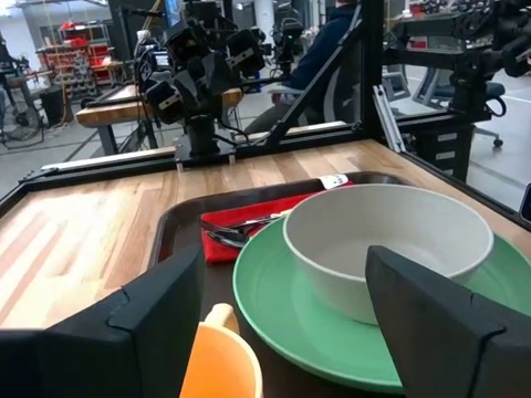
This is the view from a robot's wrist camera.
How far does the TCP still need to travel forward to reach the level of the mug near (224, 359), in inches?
2.5
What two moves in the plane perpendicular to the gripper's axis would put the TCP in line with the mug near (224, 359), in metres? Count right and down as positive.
[-0.030, 0.098]
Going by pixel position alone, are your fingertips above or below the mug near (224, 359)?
above
